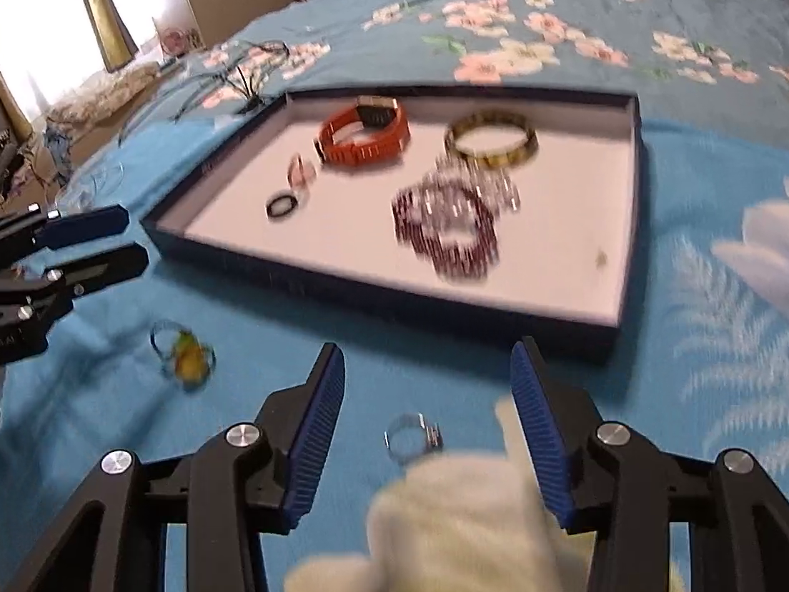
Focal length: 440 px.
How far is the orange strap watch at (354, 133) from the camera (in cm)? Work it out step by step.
Real size ≈ 6.8 cm
Edges: (315, 142), (408, 121)
Apparent size = sqrt((408 - 315)^2 + (142 - 121)^2) = 95 px
Distance from the camera = focal length * real size / apparent size = 440 * 6.8 / 95 = 31.5 cm
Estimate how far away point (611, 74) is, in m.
0.49
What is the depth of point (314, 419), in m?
0.09
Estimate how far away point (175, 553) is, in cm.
12.6
